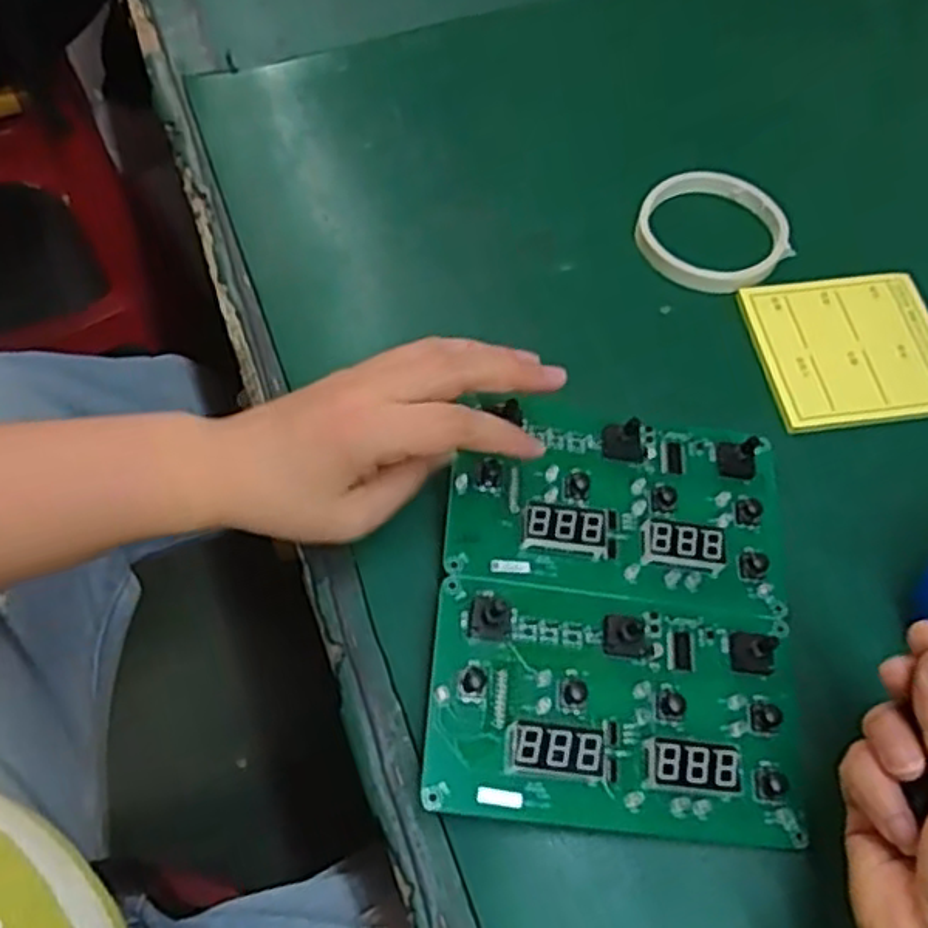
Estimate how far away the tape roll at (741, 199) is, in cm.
54.3
